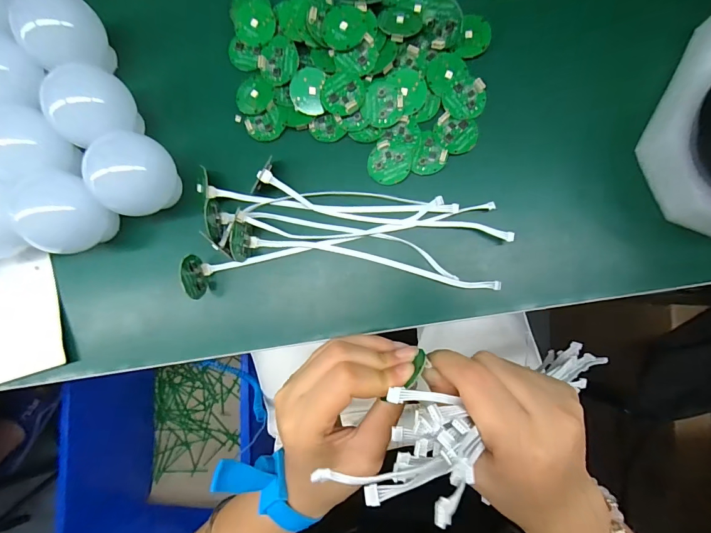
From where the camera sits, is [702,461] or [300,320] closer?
[300,320]

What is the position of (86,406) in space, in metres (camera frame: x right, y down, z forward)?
(-0.593, 0.309, 0.829)

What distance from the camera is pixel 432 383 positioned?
0.204 meters

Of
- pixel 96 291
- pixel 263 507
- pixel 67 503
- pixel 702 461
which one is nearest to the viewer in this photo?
pixel 263 507

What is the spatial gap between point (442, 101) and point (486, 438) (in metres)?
0.246

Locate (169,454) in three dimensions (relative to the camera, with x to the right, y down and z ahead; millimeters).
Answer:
(-507, 512, 1023)

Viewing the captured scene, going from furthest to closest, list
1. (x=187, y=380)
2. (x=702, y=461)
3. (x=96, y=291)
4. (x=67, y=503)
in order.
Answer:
1. (x=187, y=380)
2. (x=67, y=503)
3. (x=702, y=461)
4. (x=96, y=291)

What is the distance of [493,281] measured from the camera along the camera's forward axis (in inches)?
11.50

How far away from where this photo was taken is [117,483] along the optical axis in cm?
91.4

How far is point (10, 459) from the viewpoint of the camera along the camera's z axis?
0.866 meters

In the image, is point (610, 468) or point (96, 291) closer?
point (96, 291)

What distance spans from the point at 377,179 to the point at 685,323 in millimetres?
531

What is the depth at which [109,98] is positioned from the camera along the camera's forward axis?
0.933 feet

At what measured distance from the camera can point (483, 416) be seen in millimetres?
175

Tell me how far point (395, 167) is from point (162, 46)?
0.258 m

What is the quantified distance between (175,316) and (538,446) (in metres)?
0.280

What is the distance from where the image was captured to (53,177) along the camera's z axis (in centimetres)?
28.1

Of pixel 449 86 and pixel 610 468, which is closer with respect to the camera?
pixel 449 86

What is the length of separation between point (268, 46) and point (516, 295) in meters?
0.287

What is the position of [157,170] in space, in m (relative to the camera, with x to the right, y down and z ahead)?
(-0.148, -0.072, 0.281)

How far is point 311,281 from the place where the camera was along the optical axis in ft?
1.025

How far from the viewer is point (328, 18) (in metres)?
0.299

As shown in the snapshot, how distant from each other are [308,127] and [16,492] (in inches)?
47.62
